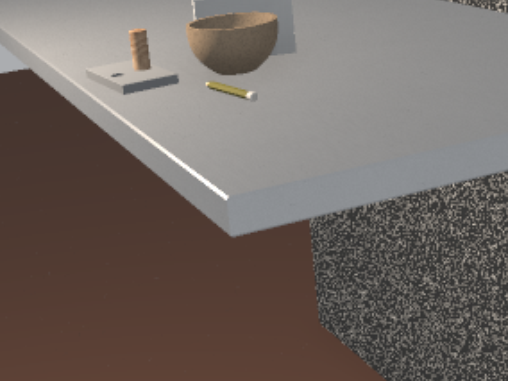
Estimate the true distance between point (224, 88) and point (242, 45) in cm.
6.6
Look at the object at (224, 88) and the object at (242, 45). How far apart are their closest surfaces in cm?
3.4
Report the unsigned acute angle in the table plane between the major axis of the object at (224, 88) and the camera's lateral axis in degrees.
58
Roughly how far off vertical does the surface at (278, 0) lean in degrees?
1
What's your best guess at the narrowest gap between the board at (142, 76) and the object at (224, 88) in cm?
4.2
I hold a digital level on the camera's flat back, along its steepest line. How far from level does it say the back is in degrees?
72
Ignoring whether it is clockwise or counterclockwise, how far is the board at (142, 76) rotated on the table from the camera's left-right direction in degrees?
63
